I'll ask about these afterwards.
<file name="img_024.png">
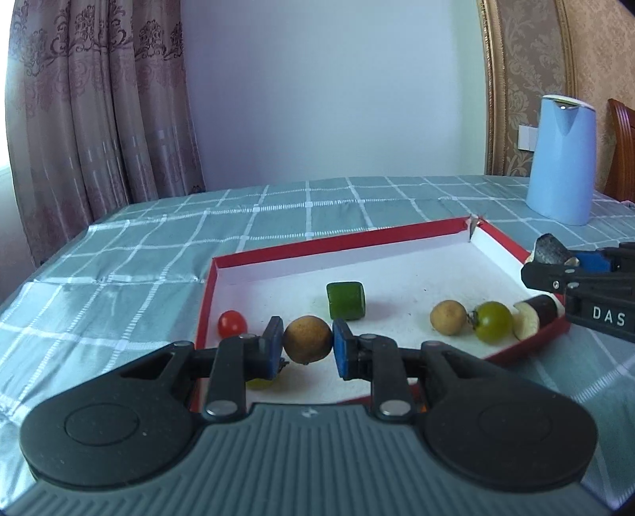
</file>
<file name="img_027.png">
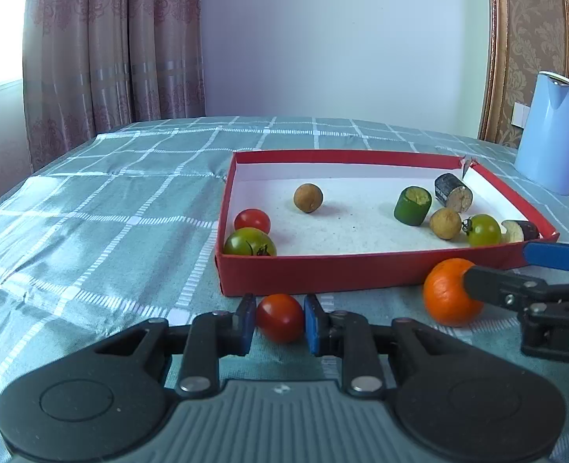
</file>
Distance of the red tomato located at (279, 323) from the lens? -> The camera is 13.8 centimeters from the red tomato located at (279, 323).
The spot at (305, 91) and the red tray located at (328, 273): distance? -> Approximately 114.6 centimeters.
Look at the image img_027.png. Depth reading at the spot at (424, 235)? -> Around 24.7 centimeters.
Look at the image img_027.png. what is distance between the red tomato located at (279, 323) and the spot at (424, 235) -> 17.5 centimeters or so.
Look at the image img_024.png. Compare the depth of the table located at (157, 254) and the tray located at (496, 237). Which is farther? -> The table is more distant.
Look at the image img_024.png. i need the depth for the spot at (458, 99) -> Maybe 90.7 centimeters.
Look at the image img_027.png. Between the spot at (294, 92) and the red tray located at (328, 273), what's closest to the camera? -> The red tray located at (328, 273) is the nearer one.
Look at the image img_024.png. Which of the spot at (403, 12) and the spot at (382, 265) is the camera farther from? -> Looks like the spot at (403, 12).
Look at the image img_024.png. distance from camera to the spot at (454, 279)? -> I'd say 28.6 centimeters.
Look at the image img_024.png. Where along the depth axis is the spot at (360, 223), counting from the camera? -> I'd say 43.6 centimeters.
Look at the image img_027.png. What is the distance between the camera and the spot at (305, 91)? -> 113.8 centimeters from the camera.
